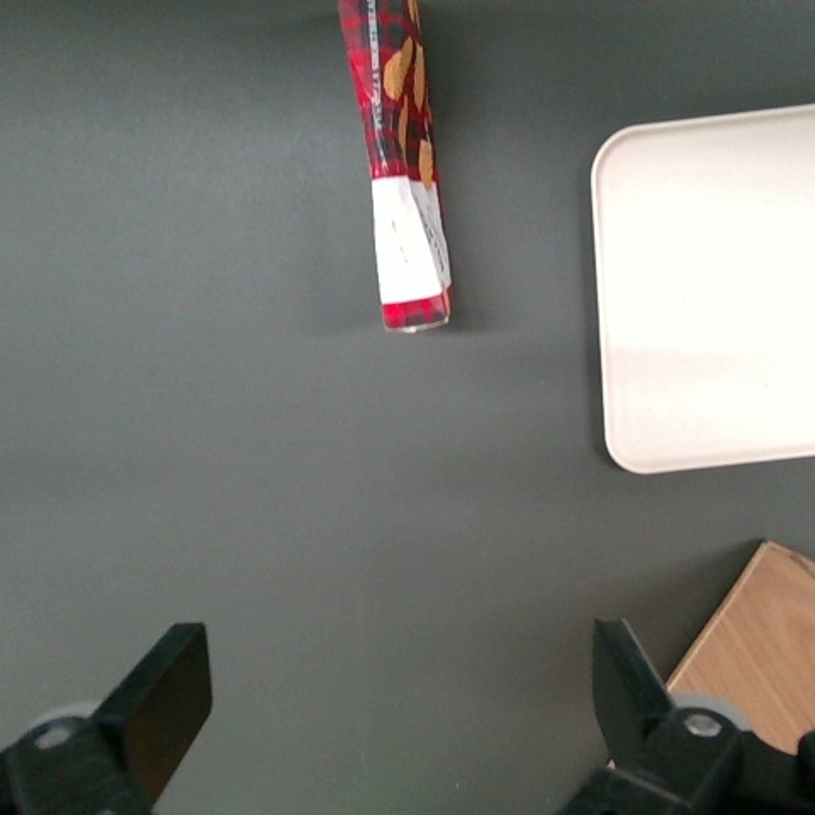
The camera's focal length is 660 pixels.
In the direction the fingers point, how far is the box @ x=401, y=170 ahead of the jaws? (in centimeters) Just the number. 26.0
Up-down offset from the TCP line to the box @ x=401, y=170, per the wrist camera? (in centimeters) up by 15.9
